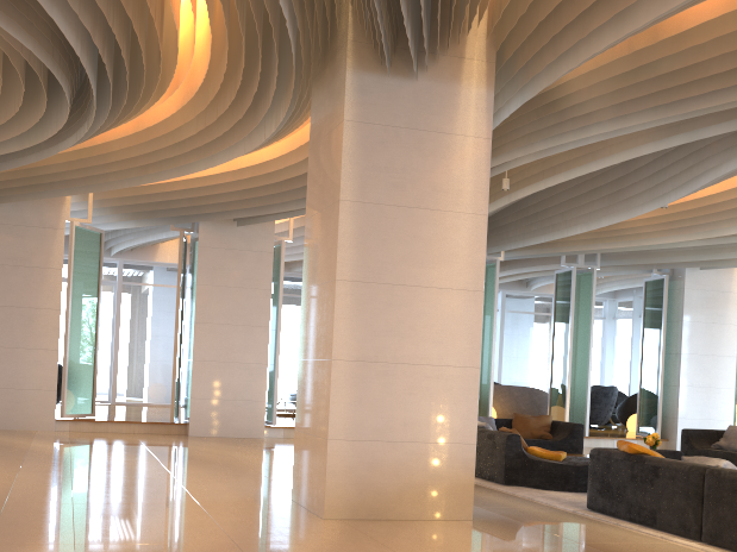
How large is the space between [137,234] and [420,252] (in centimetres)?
1324

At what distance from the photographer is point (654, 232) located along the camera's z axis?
55.3ft

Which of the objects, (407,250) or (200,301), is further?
(200,301)

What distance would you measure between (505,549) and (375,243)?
2.67 m

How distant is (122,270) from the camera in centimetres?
2457

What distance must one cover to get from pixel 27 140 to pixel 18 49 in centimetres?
360

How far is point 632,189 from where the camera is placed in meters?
13.8

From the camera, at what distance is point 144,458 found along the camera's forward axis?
12802 millimetres

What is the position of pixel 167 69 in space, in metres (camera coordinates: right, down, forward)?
(-2.02, -2.07, 11.03)

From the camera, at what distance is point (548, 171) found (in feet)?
41.2

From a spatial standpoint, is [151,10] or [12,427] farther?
[12,427]

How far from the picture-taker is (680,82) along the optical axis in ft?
28.7

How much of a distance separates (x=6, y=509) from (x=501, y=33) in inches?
208

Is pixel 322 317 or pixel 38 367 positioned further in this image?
pixel 38 367

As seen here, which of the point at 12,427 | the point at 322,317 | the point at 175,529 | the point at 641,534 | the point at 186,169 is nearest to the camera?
the point at 175,529

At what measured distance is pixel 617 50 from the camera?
29.6 ft

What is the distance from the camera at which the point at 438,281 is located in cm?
853

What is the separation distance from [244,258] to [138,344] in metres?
7.90

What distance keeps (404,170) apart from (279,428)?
10.3 metres

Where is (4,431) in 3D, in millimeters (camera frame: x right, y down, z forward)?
(-5636, 2416, 16491)

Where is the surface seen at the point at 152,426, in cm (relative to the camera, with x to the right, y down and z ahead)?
(-356, 249, 1748)

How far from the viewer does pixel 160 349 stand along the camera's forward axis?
81.6ft

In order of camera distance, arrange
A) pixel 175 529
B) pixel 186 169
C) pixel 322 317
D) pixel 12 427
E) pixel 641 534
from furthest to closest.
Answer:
pixel 12 427
pixel 186 169
pixel 322 317
pixel 641 534
pixel 175 529
